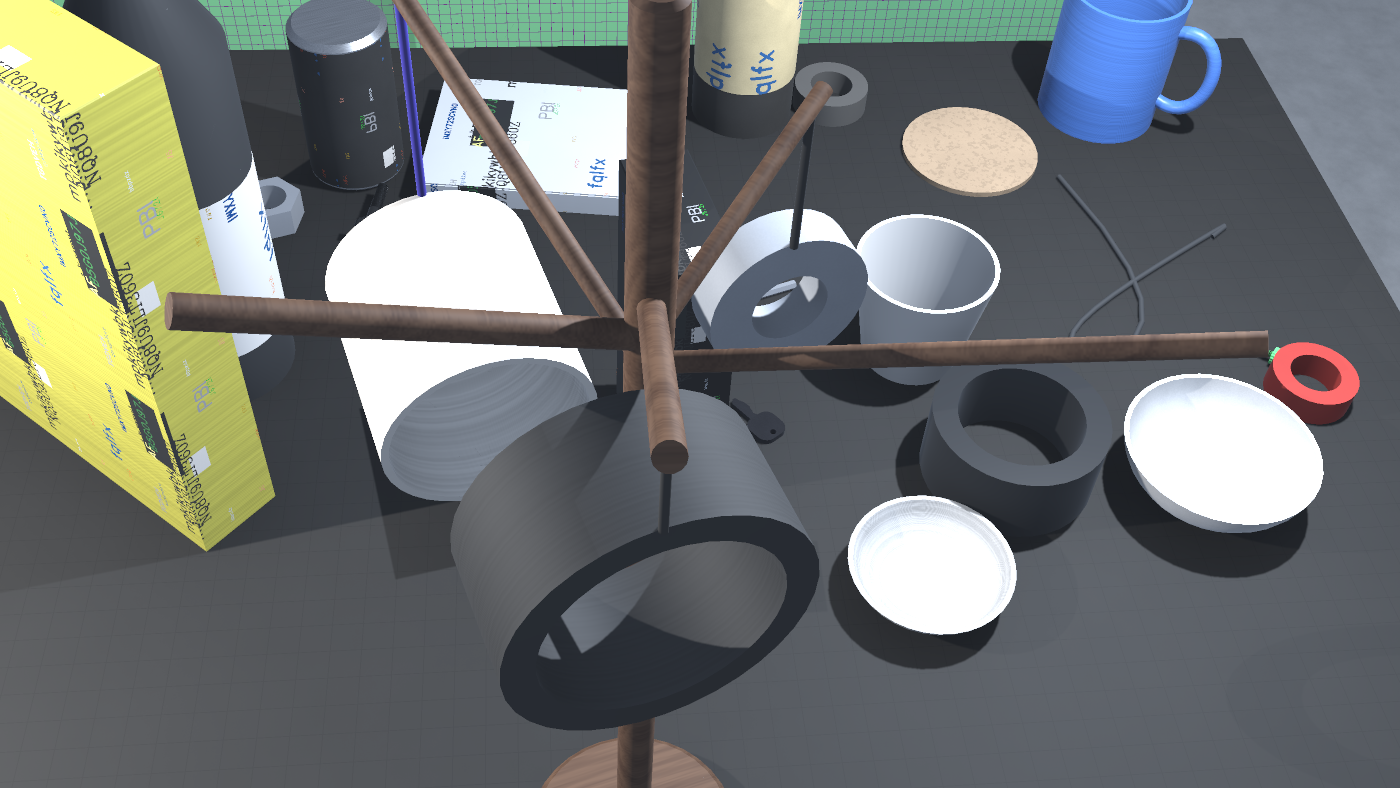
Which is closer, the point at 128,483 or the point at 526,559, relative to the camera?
the point at 526,559

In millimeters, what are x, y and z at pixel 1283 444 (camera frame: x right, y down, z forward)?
(355, 31, 897)

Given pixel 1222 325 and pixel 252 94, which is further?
pixel 252 94

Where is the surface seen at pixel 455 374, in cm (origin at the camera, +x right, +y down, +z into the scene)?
(-8.5, -0.7, 51.2)

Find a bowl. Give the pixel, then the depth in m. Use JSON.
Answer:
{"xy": [932, 565], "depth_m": 0.845}

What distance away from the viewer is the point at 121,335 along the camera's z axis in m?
0.71

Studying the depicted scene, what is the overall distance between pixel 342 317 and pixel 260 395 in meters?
0.53

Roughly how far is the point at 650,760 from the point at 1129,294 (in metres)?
0.53

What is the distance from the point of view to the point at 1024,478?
0.83 m

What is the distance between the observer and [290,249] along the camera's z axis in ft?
3.28

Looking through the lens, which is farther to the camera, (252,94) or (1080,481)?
(252,94)

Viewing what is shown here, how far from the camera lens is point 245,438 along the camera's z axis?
0.81 meters

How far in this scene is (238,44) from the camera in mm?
1423

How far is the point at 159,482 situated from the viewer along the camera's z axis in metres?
0.81

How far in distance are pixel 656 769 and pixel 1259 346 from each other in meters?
0.43

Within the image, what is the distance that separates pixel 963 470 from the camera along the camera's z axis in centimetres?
84.6

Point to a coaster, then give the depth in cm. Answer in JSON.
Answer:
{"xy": [969, 152], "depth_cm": 110.0}

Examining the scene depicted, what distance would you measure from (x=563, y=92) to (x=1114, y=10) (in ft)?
1.41

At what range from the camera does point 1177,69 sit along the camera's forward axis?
1192mm
